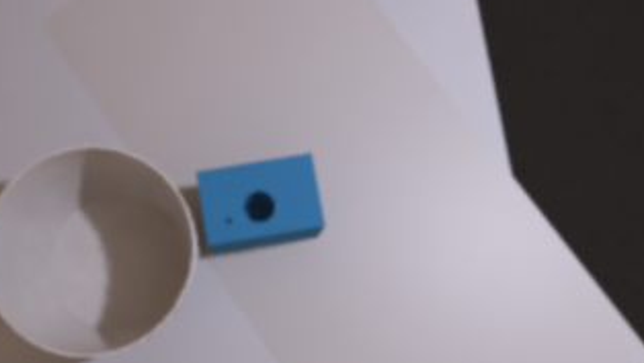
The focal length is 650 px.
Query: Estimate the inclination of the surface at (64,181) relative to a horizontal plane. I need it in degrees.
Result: 81
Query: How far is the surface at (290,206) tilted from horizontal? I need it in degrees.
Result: 0
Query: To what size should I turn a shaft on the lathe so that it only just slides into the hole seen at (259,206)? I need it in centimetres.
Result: 1.9
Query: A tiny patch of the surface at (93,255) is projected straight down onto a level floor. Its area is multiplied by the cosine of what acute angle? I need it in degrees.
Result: 0
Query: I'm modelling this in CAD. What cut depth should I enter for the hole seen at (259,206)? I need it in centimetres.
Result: 2.4
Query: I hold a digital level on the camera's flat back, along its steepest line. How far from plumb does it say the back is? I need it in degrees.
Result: 77
